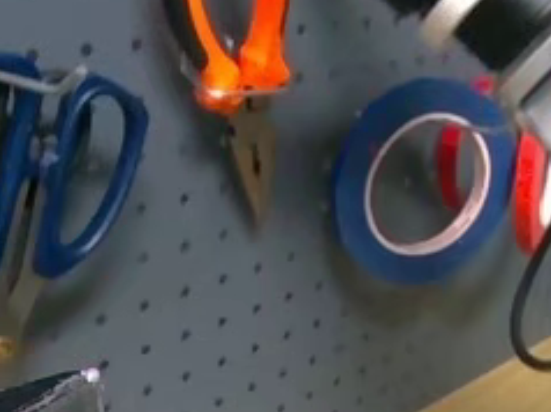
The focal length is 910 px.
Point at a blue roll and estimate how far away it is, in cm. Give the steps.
Pixel: (431, 98)
Edge pixels: (424, 79), (424, 283)
Apparent size = 283 − 79 = 204 px
Actual size ≈ 11.3 cm
Distance from the camera = focal length × actual size ÷ apparent size = 910 × 11.3 ÷ 204 = 50.4 cm
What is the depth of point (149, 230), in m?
0.41
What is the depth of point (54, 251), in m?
0.34
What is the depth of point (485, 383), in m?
0.69
